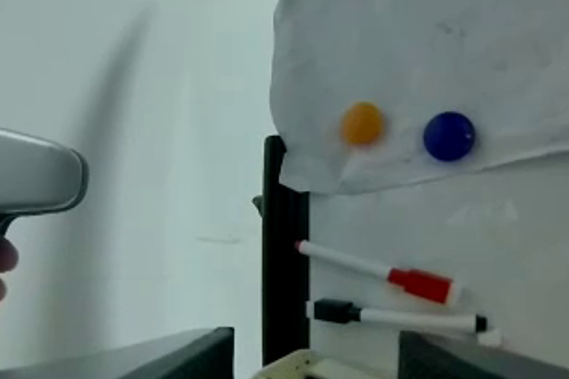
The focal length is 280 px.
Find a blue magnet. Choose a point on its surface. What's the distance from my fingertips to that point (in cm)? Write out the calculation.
Where the fingertips would meet: pixel (288, 326), depth ≈ 10.7 cm
Blue magnet: pixel (449, 136), depth ≈ 14.5 cm
Ahead = object depth − fingertip depth = 14.5 − 10.7 = 3.8 cm
Right of the fingertips ≈ 8.6 cm
Down from the fingertips ≈ -8.5 cm
Straight-line distance = √(ahead² + right² + down²) = √(3.8² + 8.6² + (-8.5)²) = 12.7 cm
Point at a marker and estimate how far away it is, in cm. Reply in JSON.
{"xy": [424, 285], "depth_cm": 14.5}
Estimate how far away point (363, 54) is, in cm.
18.8
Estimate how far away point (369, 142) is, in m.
0.179
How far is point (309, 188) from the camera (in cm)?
20.1
